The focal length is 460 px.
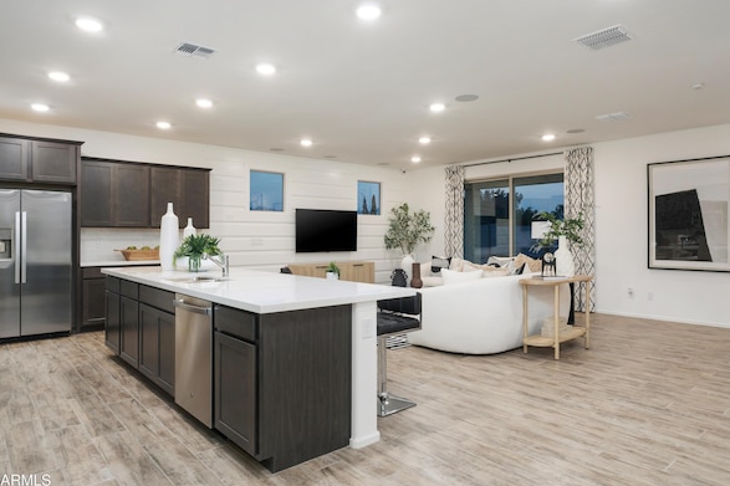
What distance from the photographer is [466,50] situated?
374 cm

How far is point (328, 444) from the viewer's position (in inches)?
105

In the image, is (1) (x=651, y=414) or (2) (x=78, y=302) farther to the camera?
(2) (x=78, y=302)

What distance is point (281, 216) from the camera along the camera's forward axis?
334 inches

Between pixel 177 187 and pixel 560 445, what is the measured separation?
6051 mm

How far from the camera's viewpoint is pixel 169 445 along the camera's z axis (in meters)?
2.76

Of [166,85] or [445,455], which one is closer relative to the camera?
[445,455]

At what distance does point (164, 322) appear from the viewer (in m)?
3.36

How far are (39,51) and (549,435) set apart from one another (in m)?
4.73

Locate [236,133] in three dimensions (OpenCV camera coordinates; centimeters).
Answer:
(-186, -159, 670)

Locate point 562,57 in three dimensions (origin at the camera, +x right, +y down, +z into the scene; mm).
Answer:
(1647, -1545, 3873)

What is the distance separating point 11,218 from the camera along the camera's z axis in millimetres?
5354

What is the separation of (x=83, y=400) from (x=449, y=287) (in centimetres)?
339

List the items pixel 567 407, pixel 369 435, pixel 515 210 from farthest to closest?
pixel 515 210 > pixel 567 407 > pixel 369 435

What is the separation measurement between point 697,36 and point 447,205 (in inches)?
245

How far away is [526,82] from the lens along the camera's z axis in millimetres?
4495

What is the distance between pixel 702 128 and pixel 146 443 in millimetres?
7517

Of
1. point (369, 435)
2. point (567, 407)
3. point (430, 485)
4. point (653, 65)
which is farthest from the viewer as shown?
point (653, 65)

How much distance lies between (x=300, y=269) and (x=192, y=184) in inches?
92.5

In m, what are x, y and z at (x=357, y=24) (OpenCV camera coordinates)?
(-0.05, -1.54, 3.26)

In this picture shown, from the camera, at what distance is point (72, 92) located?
187 inches

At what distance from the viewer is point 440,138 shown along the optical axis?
7080 mm

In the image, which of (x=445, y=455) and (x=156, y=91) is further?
(x=156, y=91)
